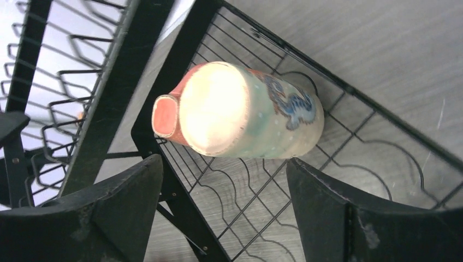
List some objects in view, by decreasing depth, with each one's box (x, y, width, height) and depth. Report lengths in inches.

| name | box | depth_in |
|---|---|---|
| black wire rack | [161, 3, 302, 258] | 13.5 |
| white ceramic mug | [179, 62, 145, 96] | 6.6 |

